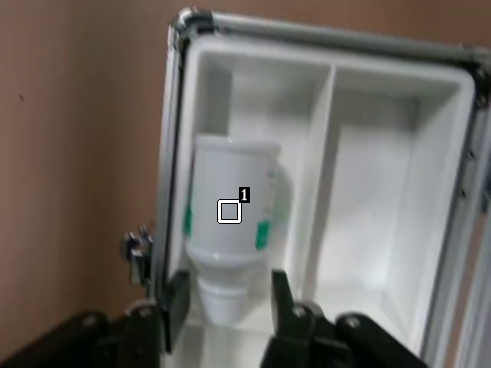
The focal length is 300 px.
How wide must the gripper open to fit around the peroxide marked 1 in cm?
4.3 cm
